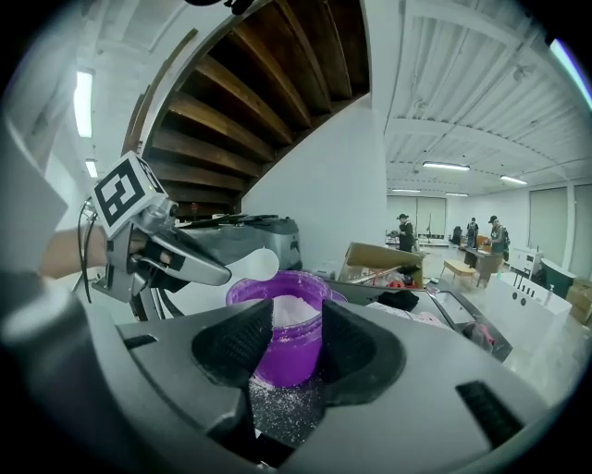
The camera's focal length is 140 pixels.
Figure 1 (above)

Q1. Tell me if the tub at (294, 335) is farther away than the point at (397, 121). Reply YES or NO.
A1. NO

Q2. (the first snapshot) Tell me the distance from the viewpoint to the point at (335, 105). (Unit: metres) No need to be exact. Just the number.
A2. 1.2

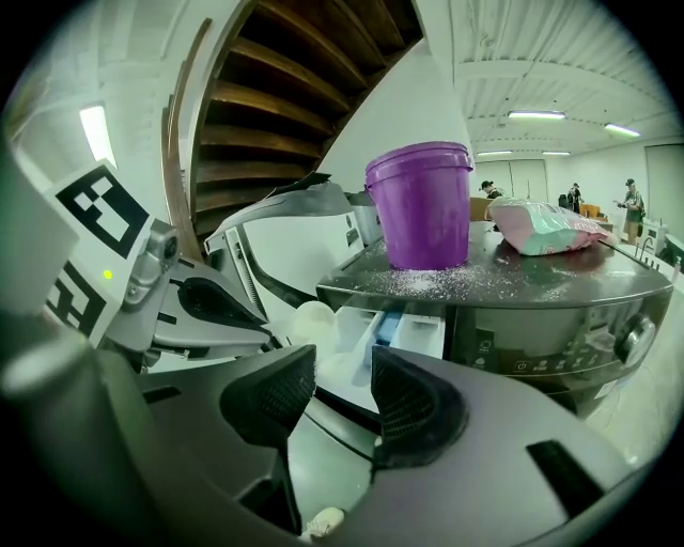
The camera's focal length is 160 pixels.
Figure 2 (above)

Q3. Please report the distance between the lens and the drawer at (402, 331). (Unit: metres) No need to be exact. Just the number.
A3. 0.2

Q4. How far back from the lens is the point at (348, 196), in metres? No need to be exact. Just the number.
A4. 1.1

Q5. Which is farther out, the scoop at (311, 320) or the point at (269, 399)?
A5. scoop at (311, 320)

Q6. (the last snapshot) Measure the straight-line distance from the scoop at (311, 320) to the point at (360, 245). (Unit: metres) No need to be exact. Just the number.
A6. 0.6

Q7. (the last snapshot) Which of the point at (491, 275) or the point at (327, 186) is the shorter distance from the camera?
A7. point at (491, 275)

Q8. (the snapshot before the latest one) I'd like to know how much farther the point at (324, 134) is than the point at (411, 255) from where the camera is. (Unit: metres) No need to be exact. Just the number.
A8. 0.5

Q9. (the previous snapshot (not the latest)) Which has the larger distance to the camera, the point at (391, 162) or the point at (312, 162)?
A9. point at (391, 162)

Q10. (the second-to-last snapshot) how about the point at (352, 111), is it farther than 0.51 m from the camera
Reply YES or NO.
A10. YES

